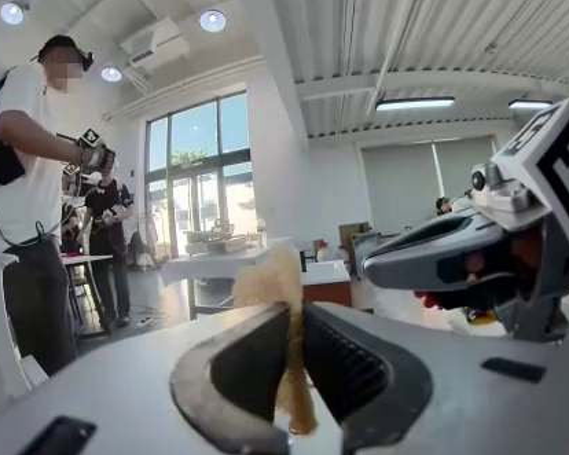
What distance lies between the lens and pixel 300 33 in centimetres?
143.4

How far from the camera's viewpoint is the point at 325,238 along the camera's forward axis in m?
4.157

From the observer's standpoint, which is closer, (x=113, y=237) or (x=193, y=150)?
(x=113, y=237)

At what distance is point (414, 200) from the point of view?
12.705 feet

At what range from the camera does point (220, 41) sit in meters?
3.503

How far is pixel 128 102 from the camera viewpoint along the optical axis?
14.258 ft

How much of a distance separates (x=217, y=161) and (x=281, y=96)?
9.878ft

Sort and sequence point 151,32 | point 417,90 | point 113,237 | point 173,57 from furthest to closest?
1. point 173,57
2. point 151,32
3. point 417,90
4. point 113,237

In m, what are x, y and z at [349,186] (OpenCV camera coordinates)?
(1.354, -0.835, 4.045)

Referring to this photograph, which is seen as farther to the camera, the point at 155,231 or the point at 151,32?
the point at 155,231

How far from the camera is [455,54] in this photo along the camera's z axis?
147.8 centimetres

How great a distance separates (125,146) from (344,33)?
6308 millimetres

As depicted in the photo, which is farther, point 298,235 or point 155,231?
point 155,231

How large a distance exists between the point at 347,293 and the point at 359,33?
95.51 inches

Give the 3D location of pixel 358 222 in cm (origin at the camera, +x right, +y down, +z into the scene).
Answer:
(149.7, -9.0, 404.1)

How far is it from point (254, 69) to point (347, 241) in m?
4.645

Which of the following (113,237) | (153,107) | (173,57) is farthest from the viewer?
(153,107)

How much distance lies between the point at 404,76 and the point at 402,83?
0.117 meters

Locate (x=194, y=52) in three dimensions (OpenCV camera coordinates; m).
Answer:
(-2.297, -4.214, 3.721)

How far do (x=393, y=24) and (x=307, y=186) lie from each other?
3.184 m

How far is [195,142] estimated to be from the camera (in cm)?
480.3

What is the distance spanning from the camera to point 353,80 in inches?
82.75

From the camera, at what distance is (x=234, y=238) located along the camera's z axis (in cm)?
140.1
